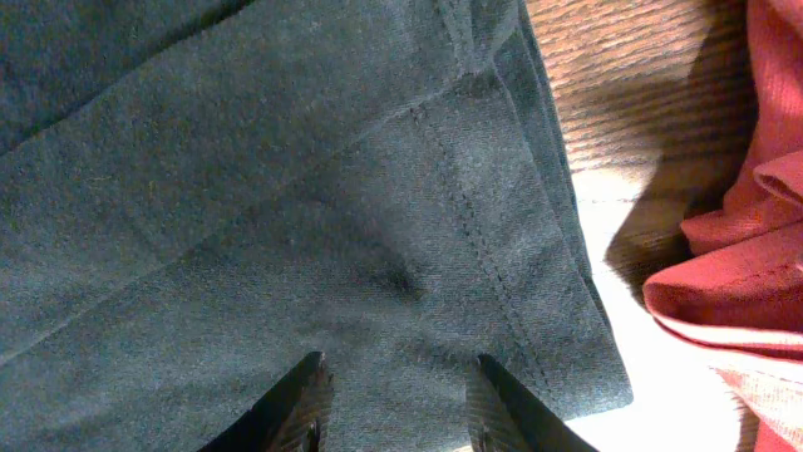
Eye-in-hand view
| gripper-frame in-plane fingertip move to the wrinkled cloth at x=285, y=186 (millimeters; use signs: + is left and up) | +33, +31 |
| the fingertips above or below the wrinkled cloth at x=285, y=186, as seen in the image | below |
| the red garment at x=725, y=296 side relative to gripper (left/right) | right |
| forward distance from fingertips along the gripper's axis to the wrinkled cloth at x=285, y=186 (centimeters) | 4 |
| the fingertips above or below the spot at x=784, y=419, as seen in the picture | above |
